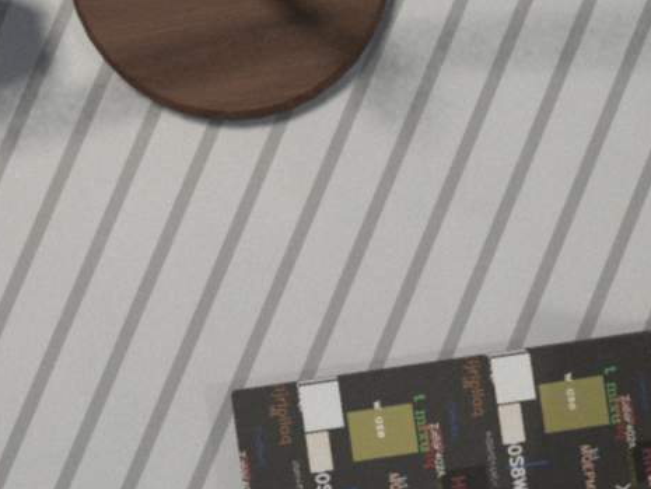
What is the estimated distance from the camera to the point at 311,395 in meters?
0.49

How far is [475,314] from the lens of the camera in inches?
20.01

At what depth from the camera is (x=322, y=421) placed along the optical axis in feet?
1.60

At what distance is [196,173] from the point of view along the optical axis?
0.51 m

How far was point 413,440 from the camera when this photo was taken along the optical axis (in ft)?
1.60

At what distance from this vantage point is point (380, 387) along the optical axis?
0.49 metres

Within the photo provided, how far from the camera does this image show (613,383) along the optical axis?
49.0cm

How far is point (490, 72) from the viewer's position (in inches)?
20.16

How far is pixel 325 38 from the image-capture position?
1.632 feet
